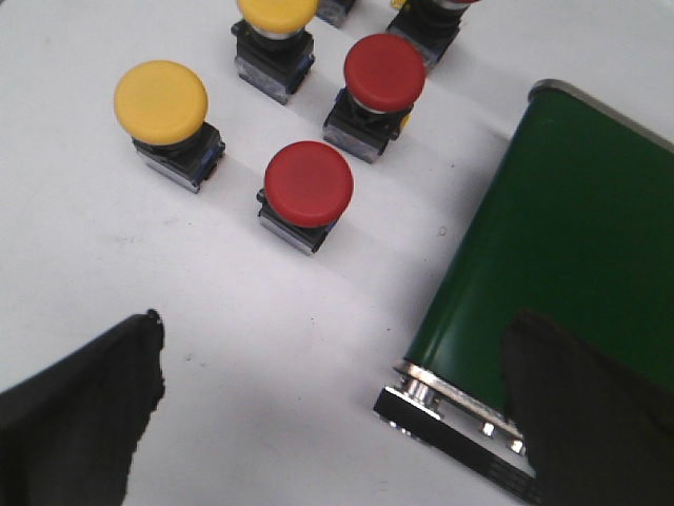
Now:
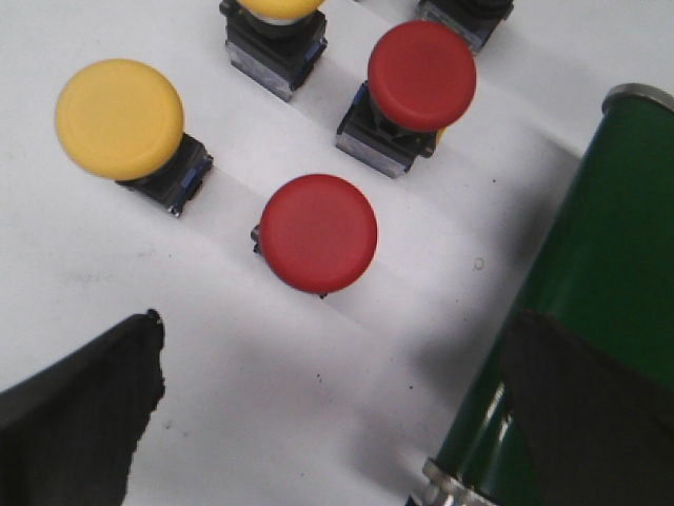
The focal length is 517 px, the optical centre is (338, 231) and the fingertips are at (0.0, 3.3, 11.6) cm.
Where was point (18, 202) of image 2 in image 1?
[68, 182]
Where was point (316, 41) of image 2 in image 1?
[306, 55]
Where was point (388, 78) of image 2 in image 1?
[358, 73]
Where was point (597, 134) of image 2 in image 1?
[523, 118]
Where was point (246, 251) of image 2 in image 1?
[252, 220]
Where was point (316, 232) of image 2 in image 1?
[306, 181]
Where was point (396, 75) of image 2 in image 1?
[365, 70]
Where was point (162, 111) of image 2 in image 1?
[192, 95]
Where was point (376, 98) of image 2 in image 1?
[351, 89]
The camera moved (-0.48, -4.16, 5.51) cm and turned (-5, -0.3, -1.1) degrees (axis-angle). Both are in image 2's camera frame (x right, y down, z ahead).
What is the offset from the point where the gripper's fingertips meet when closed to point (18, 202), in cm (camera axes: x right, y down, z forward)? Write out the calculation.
Same point in image 1: (68, 182)
Lens distortion: small
Without the rotation = (68, 182) rotated by (5, 0.3, 1.1) degrees = (69, 131)
Shift in y = 131 - 202 = -71 px
Pixels from centre = 131 - 231 = -100 px
Depth = (focal length * move down - pixels from centre * move ahead) / shift = (517 * (-4.16) - (-100) * 5.51) / (-71) = (-2150.72 - (-551)) / (-71) = -1599.72 / (-71) = 22.5 cm
Right of the camera: about -13.7 cm
Down from the camera: about -1.2 cm
From the fingertips = (right, down, depth) - fingertips = (-13.7, -1.2, 22.5) - (0.0, 3.3, 11.6) = (-13.7, -4.5, 10.9) cm
Between the fingers? no
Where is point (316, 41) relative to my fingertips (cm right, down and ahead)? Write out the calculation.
Same point in image 1: (306, 55)
Lens distortion: small
Without the rotation = (306, 55) rotated by (5, 0.3, 1.1) degrees = (312, 2)
Shift in y = 2 - 41 = -39 px
Pixels from centre = 2 - 231 = -229 px
Depth = (focal length * move down - pixels from centre * move ahead) / shift = (517 * (-4.16) - (-229) * 5.51) / (-39) = (-2150.72 - (-1261.79)) / (-39) = -888.93 / (-39) = 22.8 cm
Right of the camera = (x - centre x) * depth / focal length = (316 - 338) * 22.8 / 517 = -1.0 cm
Down from the camera = (y - centre y) * depth / focal length = (41 - 231) * 22.8 / 517 = -8.4 cm
From the fingertips = (right, down, depth) - fingertips = (-1.0, -8.4, 22.8) - (0.0, 3.3, 11.6) = (-1.0, -11.7, 11.2) cm
Between the fingers? no
